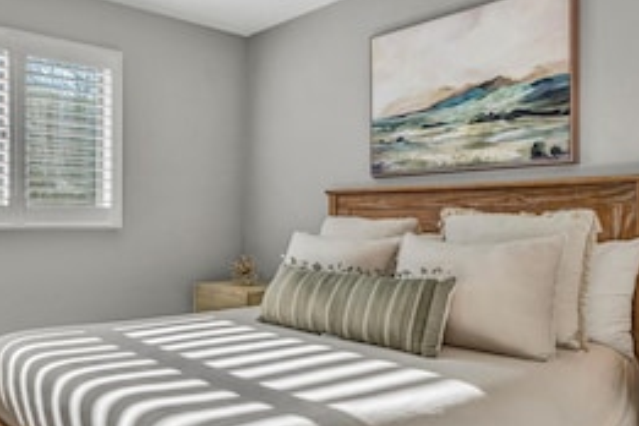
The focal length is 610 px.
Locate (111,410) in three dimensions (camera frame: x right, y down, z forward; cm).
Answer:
(-57, 53, 154)

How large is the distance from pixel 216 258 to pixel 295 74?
57.2 inches

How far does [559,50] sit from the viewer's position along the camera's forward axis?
310 centimetres

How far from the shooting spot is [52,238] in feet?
11.6

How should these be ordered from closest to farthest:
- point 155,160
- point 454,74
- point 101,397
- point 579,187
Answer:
point 101,397
point 579,187
point 454,74
point 155,160

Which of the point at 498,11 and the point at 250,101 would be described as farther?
the point at 250,101

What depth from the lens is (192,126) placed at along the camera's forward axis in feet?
14.2

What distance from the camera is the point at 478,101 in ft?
11.1

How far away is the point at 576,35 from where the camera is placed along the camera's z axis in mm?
3069

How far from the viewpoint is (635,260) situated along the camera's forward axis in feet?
8.80

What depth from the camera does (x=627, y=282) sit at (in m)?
2.68

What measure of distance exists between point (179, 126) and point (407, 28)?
166 cm

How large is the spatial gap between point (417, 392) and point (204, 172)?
299cm

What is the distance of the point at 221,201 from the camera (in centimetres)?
452

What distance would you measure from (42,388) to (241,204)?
296 cm

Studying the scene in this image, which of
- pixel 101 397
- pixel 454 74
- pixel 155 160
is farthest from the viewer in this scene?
pixel 155 160

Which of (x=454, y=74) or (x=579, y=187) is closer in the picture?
(x=579, y=187)

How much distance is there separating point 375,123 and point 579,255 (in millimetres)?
1578

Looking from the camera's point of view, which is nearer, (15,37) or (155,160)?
(15,37)

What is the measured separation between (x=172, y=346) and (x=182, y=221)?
2129mm

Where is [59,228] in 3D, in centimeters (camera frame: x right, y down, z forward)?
(-163, 10, 354)

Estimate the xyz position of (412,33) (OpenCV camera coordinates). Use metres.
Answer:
(0.48, -1.03, 3.64)

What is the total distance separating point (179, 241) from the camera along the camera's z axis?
4232 mm
